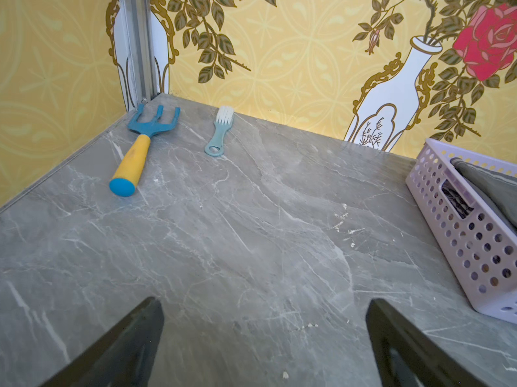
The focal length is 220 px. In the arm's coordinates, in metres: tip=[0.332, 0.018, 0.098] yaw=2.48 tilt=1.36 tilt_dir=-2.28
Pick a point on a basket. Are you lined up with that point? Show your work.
Basket: at (512, 289)
Spot straight below the gripper: (233, 372)
Gap right in the picture ≈ 0.253 m
Gap up in the picture ≈ 0.058 m
Picture right, in the arm's axes = (cos(yaw), sin(yaw)) = (cos(2.48), sin(2.48)) = (-0.789, 0.614)
Picture up, in the arm's axes = (-sin(yaw), cos(yaw)) = (-0.614, -0.789)
Move = gap right · picture right + gap up · picture up = 0.253 · (-0.789, 0.614) + 0.058 · (-0.614, -0.789) = (-0.235, 0.110) m
New position = tip + move = (0.332, 0.018) + (-0.235, 0.110) = (0.097, 0.128) m
Length of the move = √((-0.235)² + 0.110²) = 0.259 m
Lined up (within 0.02 m)? 0.259 ≥ 0.02, so no
